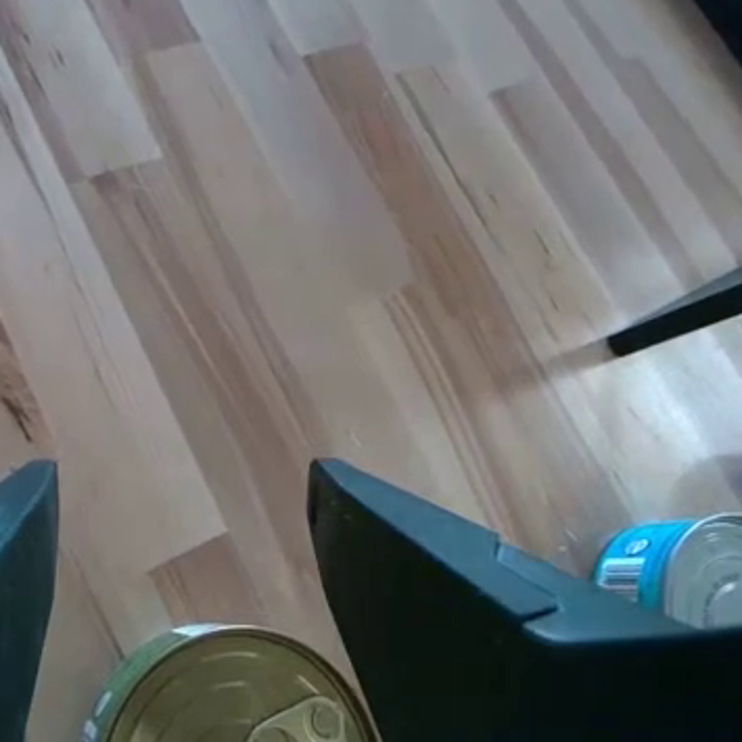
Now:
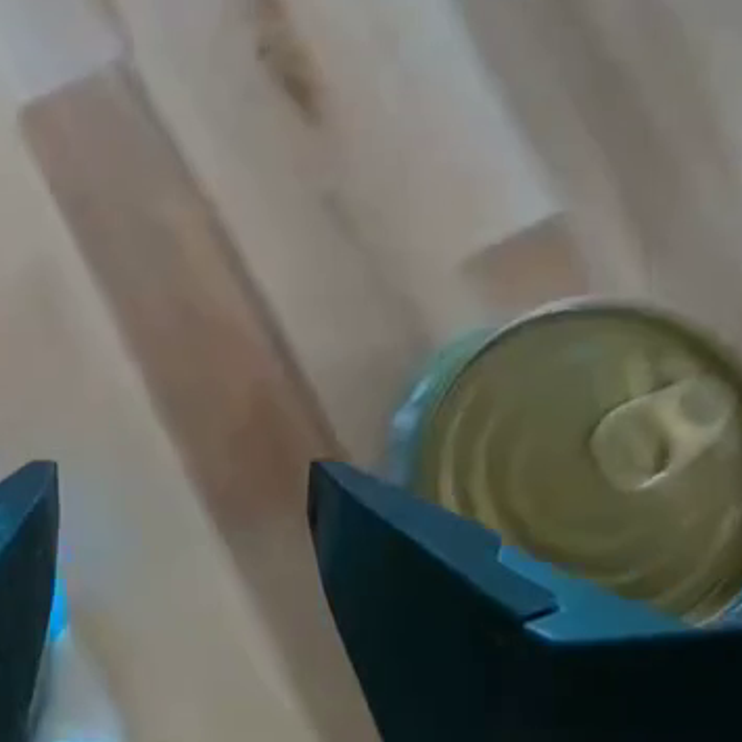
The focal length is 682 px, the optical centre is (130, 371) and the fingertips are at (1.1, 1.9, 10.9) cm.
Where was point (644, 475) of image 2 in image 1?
out of view
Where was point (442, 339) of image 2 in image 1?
[128, 647]
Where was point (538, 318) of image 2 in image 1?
[206, 635]
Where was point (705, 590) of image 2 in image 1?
out of view
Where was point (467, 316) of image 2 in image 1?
[152, 624]
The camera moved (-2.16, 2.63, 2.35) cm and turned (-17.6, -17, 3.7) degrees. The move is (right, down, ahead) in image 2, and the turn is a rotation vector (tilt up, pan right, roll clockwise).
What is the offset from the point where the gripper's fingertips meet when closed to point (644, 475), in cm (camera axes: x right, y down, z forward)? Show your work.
In image 1: out of view, so can't triangulate
Estimated depth ≈ 16.4 cm
Right of the camera = (x − centre x) × depth ÷ focal length = (644 − 130) × 16.4 ÷ 682 = 12.4 cm
Down from the camera = (y − centre y) × depth ÷ focal length = (475 − 371) × 16.4 ÷ 682 = 2.5 cm
From the fingertips = (right, down, depth) − fingertips = (12.4, 2.5, 16.4) − (1.1, 1.9, 10.9) = (11.3, 0.6, 5.5) cm
If I closed now, would that point be between the fingertips? no
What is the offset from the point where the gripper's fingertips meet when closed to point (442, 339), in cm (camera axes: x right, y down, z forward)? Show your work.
In image 1: (128, 647)
Lens distortion: small
Corrected for the turn = (128, 647) rotated by (17.6, 17, -3.7) degrees = (341, 423)
Parallax in x = 341 − 442 = -101 px
Pixels from centre = 341 − 130 = 211 px
Depth = (focal length × move right − pixels from centre × move ahead) ÷ parallax = (682 × (-2.16) − 211 × 2.35) ÷ (-101) = (-1473.12 − 495.85) ÷ (-101) = -1968.97 ÷ (-101) = 19.5 cm
Right of the camera = (x − centre x) × depth ÷ focal length = (442 − 130) × 19.5 ÷ 682 = 8.9 cm
Down from the camera = (y − centre y) × depth ÷ focal length = (339 − 371) × 19.5 ÷ 682 = -0.9 cm
From the fingertips = (right, down, depth) − fingertips = (8.9, -0.9, 19.5) − (1.1, 1.9, 10.9) = (7.8, -2.8, 8.6) cm
If I closed now, would that point be between the fingertips? no
